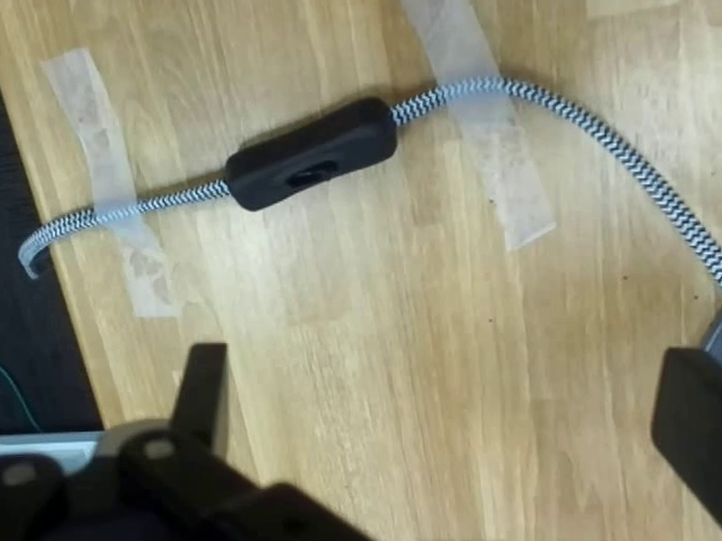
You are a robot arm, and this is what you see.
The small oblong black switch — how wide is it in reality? Somewhere near 0.019 m.
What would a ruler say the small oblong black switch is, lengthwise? close to 0.059 m
